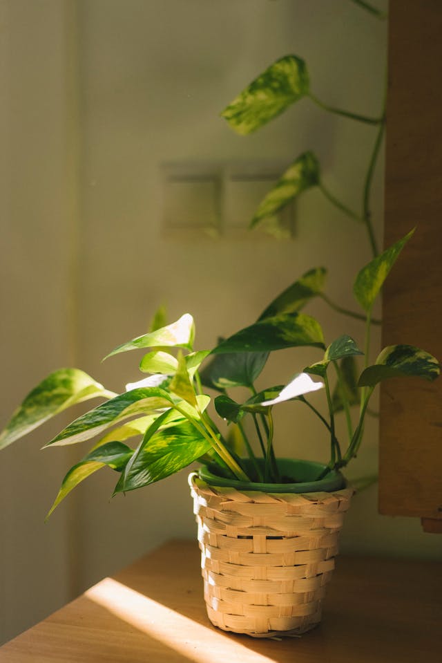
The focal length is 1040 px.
Q1. What's the z-distance of the sunlit leaf at (114, 413) from the camera, in cm? A rough figure will do.
A1. 80 centimetres

Q2. Could a parallel gripper set to 3.2 centimetres close around the light switch at (248, 206)?
A2. no

Q3. Does the woven wicker basket stretch wider than 20 centimetres?
A3. no

